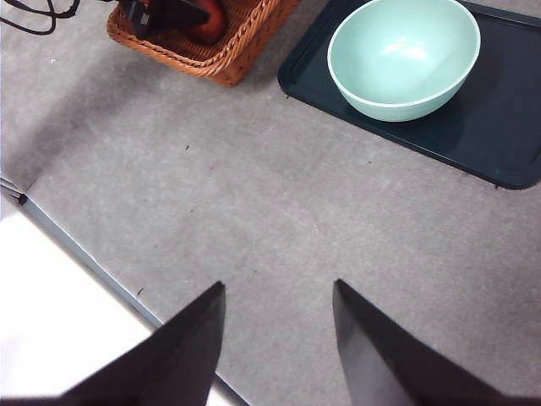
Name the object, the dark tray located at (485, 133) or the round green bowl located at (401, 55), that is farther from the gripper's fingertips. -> the round green bowl
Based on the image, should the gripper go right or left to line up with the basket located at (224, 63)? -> left
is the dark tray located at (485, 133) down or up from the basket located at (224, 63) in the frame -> down
